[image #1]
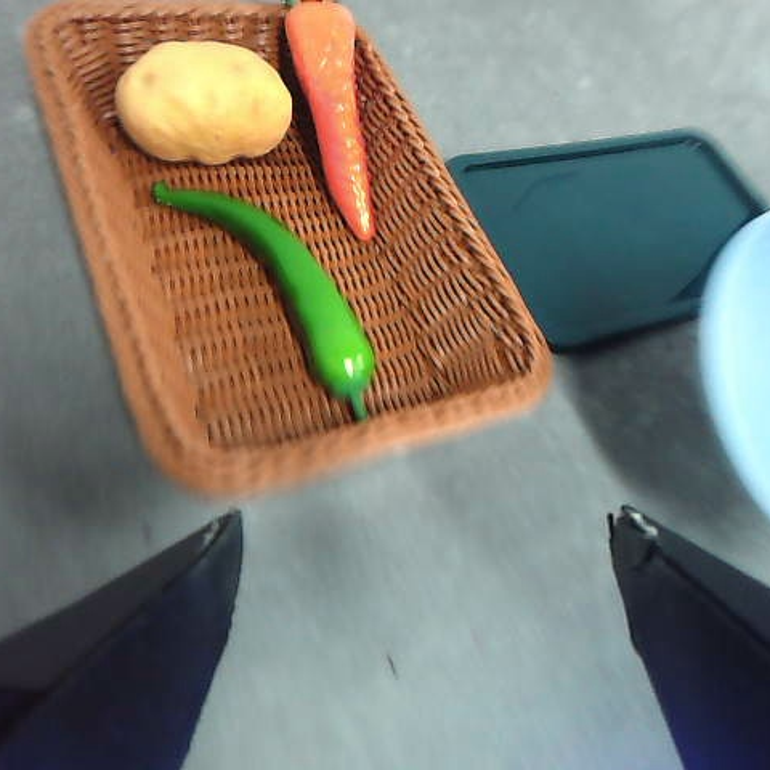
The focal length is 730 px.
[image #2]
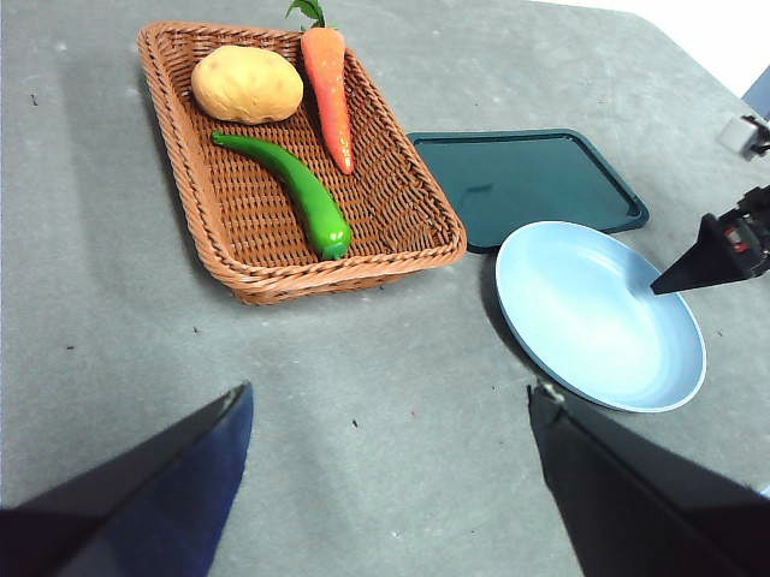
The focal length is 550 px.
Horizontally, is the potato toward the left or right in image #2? Left.
